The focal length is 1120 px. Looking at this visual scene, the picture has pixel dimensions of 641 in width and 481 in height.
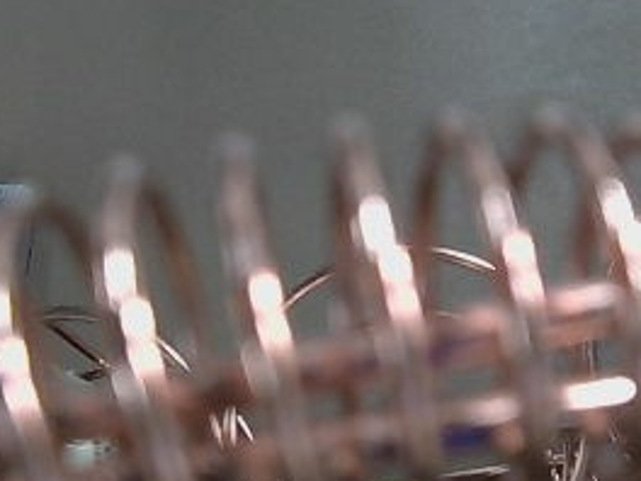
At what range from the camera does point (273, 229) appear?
404 mm

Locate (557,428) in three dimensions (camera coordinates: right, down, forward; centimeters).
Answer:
(1.8, 1.5, 8.5)

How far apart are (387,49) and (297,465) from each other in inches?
13.88

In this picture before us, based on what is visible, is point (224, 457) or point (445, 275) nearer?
point (224, 457)

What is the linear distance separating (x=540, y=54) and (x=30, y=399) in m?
0.36

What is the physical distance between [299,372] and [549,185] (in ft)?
1.07

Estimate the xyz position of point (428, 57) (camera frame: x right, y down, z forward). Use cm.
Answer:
(4.0, -6.8, 42.0)

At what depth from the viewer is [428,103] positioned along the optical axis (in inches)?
16.28

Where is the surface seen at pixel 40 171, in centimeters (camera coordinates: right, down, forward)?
(-10.2, -2.5, 42.4)

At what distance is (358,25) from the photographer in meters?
0.43

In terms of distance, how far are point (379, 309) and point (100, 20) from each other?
381 mm

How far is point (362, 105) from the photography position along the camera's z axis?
417 mm

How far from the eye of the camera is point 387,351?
0.08 metres

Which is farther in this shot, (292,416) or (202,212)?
(202,212)

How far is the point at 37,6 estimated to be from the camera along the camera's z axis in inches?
17.66

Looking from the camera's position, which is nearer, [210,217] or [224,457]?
[224,457]

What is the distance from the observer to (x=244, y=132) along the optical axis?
41.9 cm

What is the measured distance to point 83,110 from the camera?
430mm

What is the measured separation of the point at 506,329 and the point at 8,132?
37.2 centimetres

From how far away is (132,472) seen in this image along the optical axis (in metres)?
0.08
